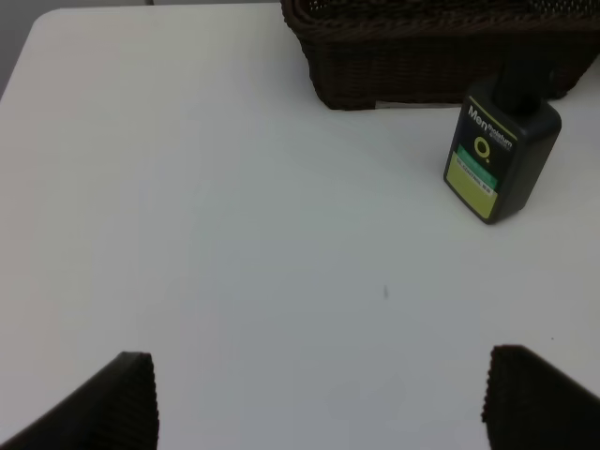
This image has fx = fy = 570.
Question: Report the distance the dark green bottle lies ahead of the fingertips along the gripper's heading. (Unit: mm) Tell me briefly.
Answer: About 258 mm.

Question: Report the distance the dark brown basket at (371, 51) lies ahead of the fingertips along the gripper's heading. (Unit: mm) Tell me briefly.
Answer: About 374 mm.

Question: what in-plane offset gets the end effector aligned with the dark brown basket in the wrist cam view
(Unit: mm) Answer in a sentence.
Answer: Move the gripper 52 mm right and 27 mm up.

Question: What's the lateral misalignment of the dark green bottle relative to the jaws? (Unit: mm) Tell me briefly.
Answer: Just about 128 mm right.

